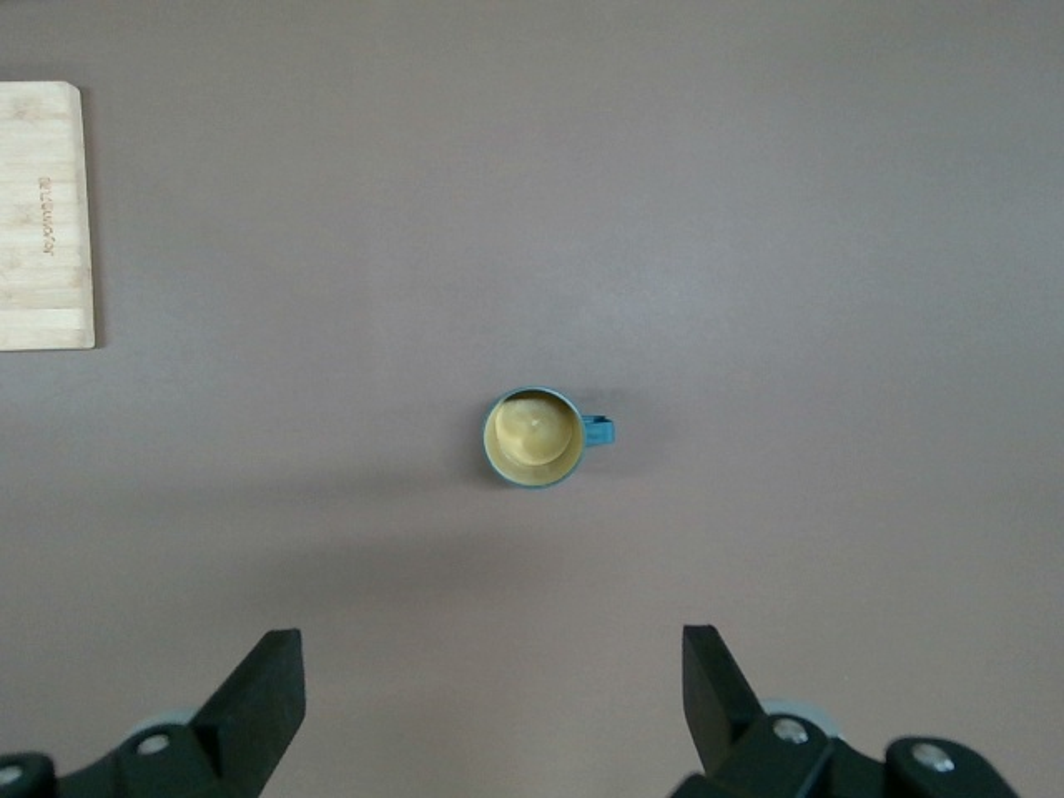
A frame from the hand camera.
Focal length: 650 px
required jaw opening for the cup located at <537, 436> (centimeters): 9.6
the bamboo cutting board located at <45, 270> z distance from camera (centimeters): 58.8
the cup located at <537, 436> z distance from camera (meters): 0.588
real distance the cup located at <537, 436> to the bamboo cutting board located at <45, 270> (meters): 0.479
